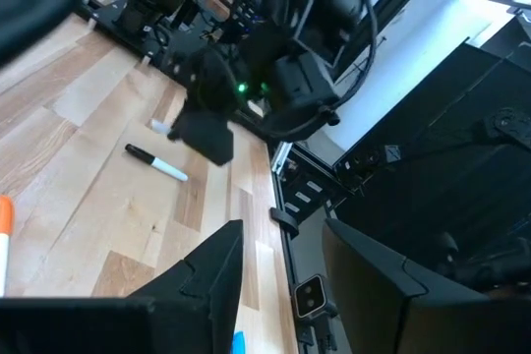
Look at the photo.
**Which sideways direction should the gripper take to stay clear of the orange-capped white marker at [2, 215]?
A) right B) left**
A

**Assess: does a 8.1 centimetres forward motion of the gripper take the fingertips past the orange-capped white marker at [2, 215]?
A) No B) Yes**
A

